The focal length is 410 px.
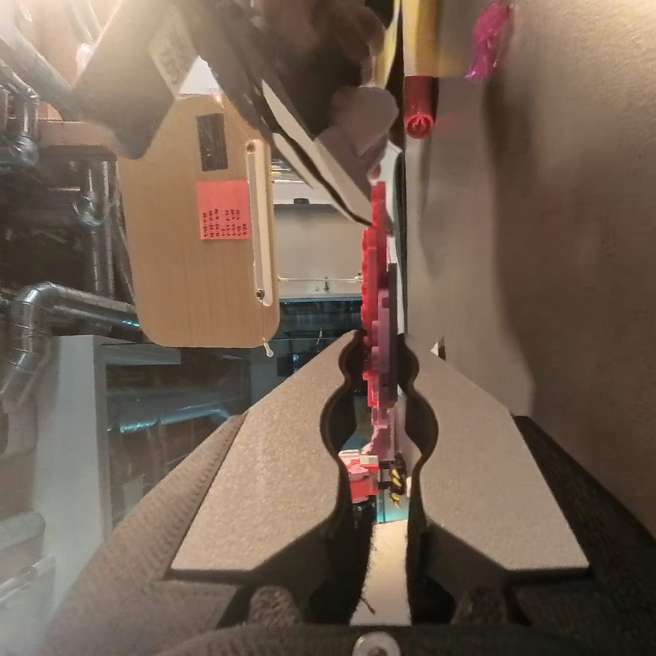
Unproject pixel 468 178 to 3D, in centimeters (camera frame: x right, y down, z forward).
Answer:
(5.8, -5.8, 16.6)

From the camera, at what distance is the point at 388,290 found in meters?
0.13

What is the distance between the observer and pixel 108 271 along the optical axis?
12.129 feet

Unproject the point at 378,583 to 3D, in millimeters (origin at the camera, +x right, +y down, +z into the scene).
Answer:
(28, 139, 202)

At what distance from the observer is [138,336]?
12.854 ft

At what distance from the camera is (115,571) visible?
0.06 metres

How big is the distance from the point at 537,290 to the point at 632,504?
0.06 metres

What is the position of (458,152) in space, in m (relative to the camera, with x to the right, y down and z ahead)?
(0.059, -0.074, 0.182)

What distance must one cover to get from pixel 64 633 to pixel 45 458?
3.51 metres

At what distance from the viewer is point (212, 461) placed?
8.4 centimetres

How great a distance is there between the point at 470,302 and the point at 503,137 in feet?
0.19

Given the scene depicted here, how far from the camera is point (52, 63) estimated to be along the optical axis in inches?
141.47

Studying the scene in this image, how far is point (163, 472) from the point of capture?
459.7 cm

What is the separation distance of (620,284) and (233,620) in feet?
0.28

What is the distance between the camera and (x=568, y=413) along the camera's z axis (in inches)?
3.41

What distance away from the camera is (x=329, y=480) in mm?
77
